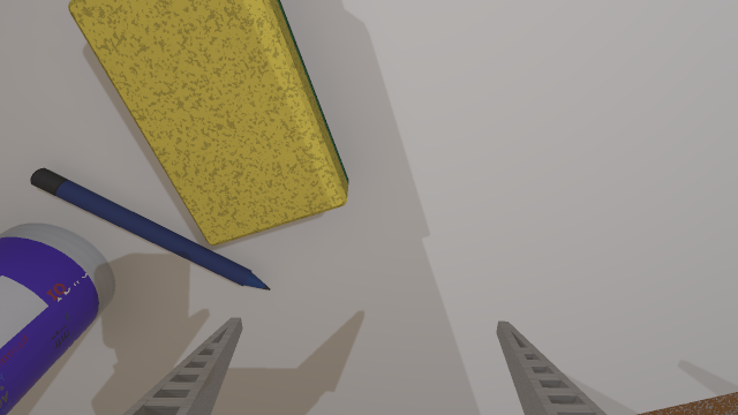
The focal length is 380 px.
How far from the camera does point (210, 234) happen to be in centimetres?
17.2

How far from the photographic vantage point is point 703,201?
0.645ft

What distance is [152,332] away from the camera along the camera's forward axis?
230mm

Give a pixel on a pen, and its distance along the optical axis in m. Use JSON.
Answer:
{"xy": [143, 227], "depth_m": 0.190}

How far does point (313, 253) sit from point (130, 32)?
0.410 feet

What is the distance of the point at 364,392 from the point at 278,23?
0.737 feet

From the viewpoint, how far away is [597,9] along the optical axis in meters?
0.158

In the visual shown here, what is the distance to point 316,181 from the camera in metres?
0.162

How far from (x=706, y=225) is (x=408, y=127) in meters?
0.169

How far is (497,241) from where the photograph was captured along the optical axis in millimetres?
205

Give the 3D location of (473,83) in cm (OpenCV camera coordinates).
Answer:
(4.7, -5.5, 17.0)

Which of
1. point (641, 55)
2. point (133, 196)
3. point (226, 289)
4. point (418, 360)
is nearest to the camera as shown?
point (641, 55)

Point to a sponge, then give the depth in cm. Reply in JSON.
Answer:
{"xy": [220, 107], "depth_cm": 14.8}

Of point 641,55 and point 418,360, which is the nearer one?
point 641,55

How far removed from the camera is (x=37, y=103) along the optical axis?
172 millimetres

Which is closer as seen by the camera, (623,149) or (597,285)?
(623,149)

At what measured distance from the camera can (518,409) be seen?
26.3 centimetres

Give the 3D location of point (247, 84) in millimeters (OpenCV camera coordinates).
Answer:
(-46, -47, 145)

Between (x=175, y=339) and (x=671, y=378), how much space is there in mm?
320
